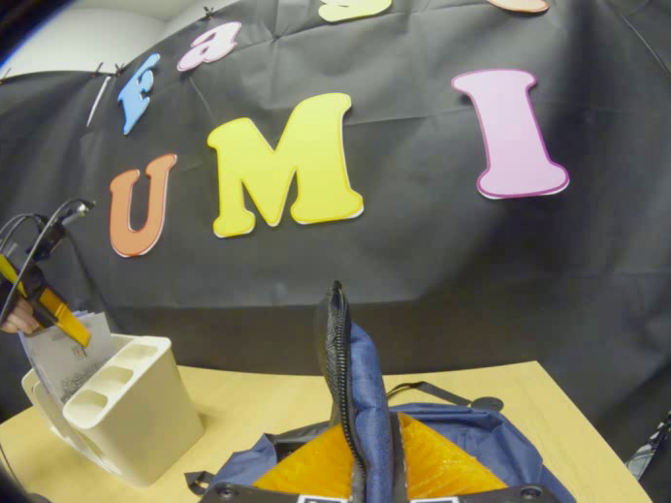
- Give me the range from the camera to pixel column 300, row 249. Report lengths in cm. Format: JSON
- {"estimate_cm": 62.2}
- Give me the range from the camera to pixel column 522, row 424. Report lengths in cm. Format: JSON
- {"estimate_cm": 34.8}
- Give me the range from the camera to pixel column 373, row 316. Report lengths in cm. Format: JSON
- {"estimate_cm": 58.1}
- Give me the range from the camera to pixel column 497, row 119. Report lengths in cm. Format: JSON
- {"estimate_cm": 47.1}
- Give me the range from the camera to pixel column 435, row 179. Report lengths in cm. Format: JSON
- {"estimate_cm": 52.7}
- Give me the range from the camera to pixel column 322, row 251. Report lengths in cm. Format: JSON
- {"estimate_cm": 60.6}
